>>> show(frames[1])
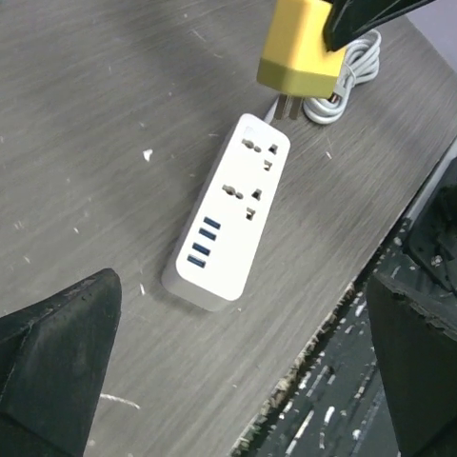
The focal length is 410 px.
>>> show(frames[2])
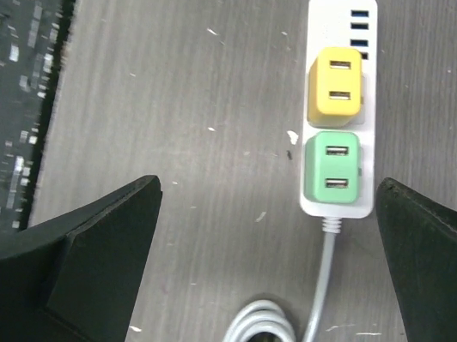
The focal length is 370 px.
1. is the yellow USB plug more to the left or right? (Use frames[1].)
right
